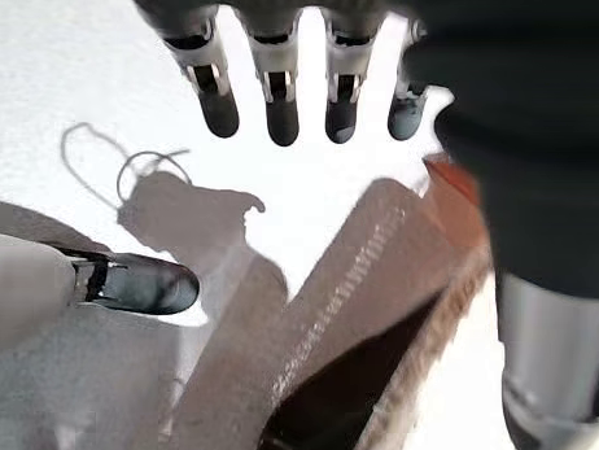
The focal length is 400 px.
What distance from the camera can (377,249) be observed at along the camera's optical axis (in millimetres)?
618

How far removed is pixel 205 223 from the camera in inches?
21.44

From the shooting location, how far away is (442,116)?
72 millimetres

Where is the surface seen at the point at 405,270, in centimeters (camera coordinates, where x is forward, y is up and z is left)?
(63.0, -7.1, -16.3)

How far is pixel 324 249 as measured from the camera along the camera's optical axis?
0.592 metres

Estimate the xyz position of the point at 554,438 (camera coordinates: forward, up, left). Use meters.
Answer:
(0.084, -0.045, -0.053)

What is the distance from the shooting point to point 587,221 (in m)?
0.059

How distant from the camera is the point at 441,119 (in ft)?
0.238

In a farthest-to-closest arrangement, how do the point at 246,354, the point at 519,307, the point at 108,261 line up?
1. the point at 246,354
2. the point at 108,261
3. the point at 519,307

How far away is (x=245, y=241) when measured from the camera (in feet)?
1.833

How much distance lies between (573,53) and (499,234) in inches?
1.20

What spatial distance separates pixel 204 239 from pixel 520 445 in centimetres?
48.5

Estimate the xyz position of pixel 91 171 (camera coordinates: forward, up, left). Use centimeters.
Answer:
(50.8, 6.6, 26.1)

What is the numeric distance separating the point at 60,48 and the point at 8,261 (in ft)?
1.235

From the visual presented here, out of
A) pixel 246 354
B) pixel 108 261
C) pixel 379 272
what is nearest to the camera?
pixel 108 261

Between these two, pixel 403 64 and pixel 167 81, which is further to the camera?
pixel 167 81

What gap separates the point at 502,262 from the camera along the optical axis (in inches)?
2.94

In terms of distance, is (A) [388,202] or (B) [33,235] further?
(A) [388,202]

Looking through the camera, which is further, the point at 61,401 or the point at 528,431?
the point at 61,401

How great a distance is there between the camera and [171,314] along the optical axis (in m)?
0.507

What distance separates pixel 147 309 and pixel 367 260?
0.318 m

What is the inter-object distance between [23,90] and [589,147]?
595mm

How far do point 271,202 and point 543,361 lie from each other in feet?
1.669
